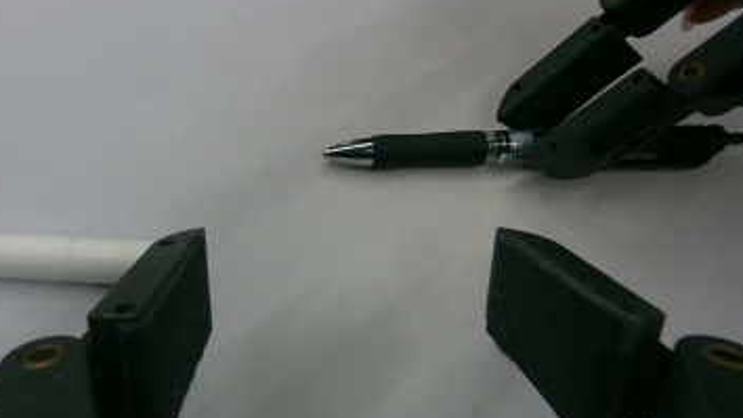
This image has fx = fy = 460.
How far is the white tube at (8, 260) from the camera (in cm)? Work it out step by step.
True span ~ 1.3 cm
Opposite edges: (8, 277), (10, 233)
Apparent span = sqrt((10 - 8)**2 + (277 - 233)**2) = 44 px
Distance from the camera = focal length * true span / apparent span = 460 * 1.3 / 44 = 13.6 cm
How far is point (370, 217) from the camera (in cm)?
14.9
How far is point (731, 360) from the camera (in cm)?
6.1
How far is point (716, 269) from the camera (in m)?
0.143
